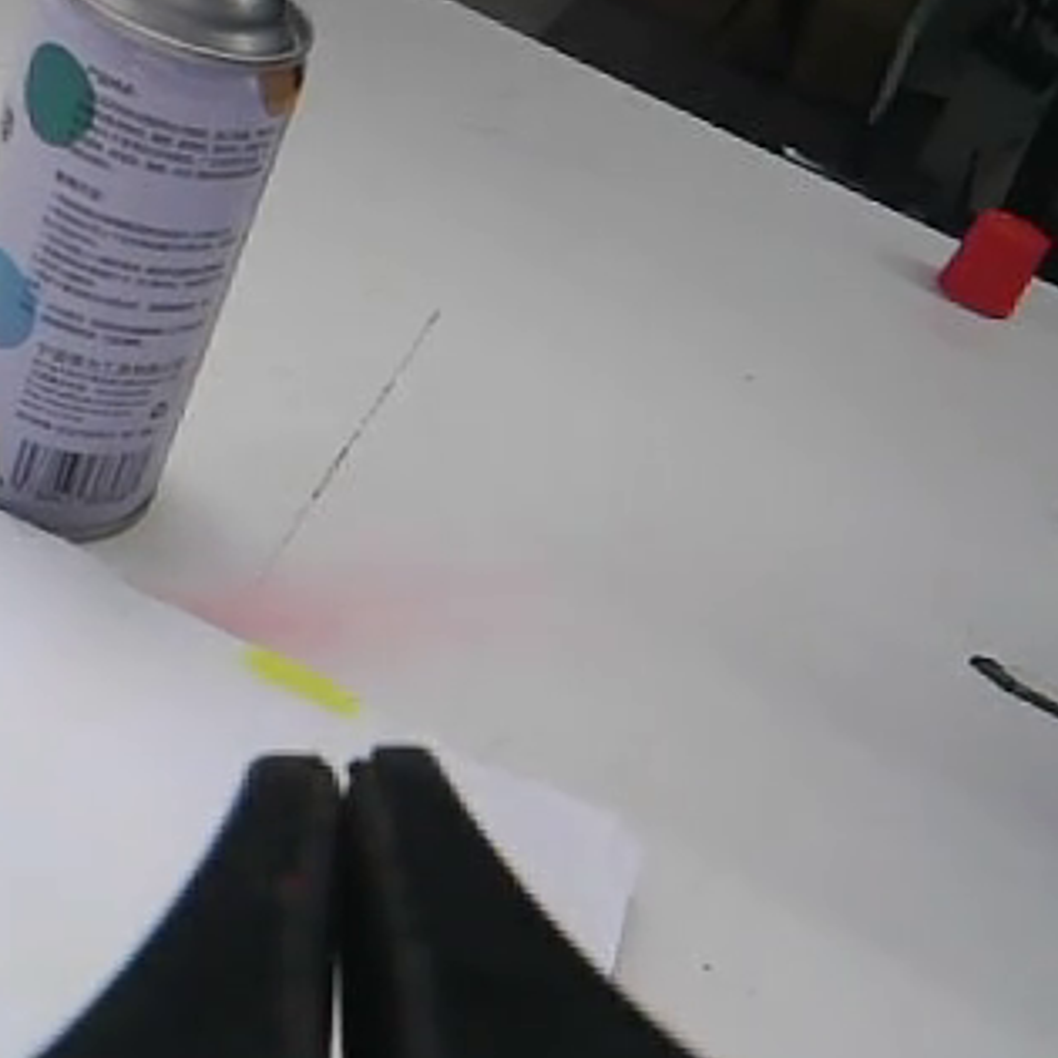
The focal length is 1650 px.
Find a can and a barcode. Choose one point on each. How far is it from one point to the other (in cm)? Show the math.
Can: pixel (105, 236), depth ≈ 35.3 cm
Barcode: pixel (58, 471), depth ≈ 38.9 cm
Offset in the image plane ≈ 5.2 cm
Depth offset = 38.9 - 35.3 = 3.6 cm
Distance = √(offset in the image plane² + depth offset²) = √(5.2² + 3.6²) = 6.3 cm
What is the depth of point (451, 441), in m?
0.501
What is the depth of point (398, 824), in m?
0.103
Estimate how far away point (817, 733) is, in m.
0.449
